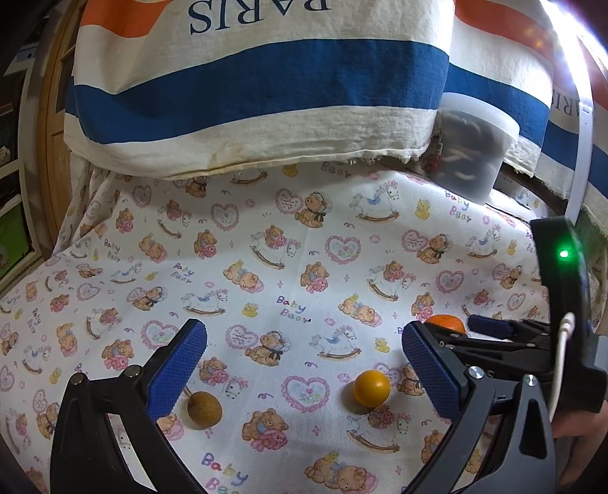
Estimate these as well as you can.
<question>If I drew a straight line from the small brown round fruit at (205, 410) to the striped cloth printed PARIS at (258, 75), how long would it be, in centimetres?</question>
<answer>I'd say 23.8 cm.</answer>
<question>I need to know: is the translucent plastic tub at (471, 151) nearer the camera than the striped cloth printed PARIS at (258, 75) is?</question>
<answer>No.</answer>
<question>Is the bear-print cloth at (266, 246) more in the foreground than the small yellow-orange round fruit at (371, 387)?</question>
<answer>No.</answer>
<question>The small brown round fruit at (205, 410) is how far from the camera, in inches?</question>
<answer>About 4.3 in from the camera.</answer>
